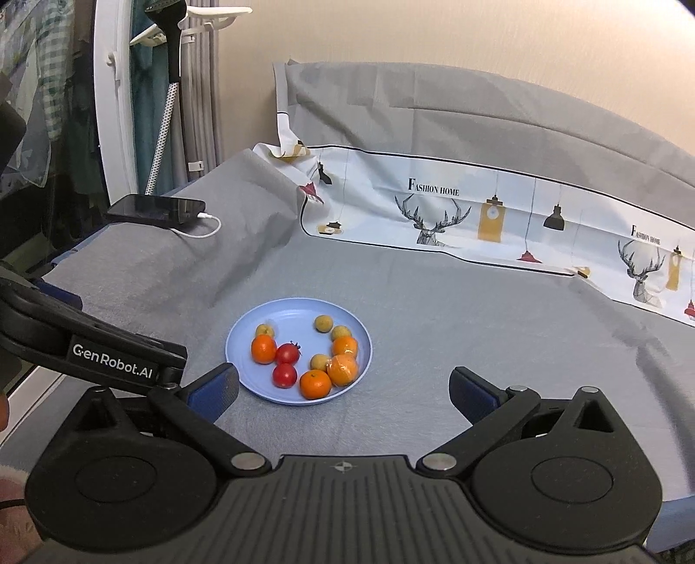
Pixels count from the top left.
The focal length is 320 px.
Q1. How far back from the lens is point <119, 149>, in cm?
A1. 88.1cm, roughly.

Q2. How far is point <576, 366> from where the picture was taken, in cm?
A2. Its depth is about 43.3cm.

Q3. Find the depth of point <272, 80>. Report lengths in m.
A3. That's 0.907m.

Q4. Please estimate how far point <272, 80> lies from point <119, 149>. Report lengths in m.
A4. My estimate is 0.605m.

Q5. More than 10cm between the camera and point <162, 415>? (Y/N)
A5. N

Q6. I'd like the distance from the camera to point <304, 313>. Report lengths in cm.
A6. Maybe 50.6cm.

